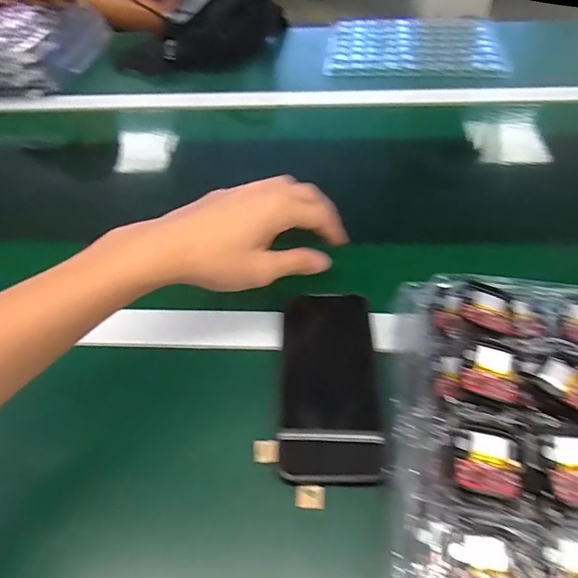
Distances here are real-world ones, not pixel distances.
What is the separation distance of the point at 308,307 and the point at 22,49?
657 millimetres

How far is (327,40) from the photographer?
87.2cm

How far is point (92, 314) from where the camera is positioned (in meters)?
0.284

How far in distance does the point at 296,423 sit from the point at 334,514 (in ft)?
0.215

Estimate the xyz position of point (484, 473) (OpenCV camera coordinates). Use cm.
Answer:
(10.6, 10.0, 24.8)

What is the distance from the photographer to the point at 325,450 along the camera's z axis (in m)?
0.324

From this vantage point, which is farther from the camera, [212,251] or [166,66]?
[166,66]

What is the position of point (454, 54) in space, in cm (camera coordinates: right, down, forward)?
(28.3, -40.0, 77.9)

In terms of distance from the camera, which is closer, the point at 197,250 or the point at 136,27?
the point at 197,250

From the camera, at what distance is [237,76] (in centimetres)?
86.5

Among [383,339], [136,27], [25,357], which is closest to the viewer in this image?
[25,357]

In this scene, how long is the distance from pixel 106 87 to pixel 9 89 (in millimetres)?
150

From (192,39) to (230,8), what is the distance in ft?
0.270

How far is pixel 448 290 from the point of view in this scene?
13.57 inches

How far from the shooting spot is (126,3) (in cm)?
90.6

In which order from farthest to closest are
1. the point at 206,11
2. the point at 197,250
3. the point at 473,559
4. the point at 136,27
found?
the point at 136,27, the point at 206,11, the point at 197,250, the point at 473,559

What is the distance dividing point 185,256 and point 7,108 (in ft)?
2.266

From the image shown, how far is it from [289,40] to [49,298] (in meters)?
0.827

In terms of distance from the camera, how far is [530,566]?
23.1 centimetres

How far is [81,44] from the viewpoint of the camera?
82.7 centimetres

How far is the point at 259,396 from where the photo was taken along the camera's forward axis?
1.251ft

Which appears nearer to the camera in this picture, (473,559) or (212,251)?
(473,559)

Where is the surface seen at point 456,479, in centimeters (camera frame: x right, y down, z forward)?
(9.1, 10.3, 24.6)
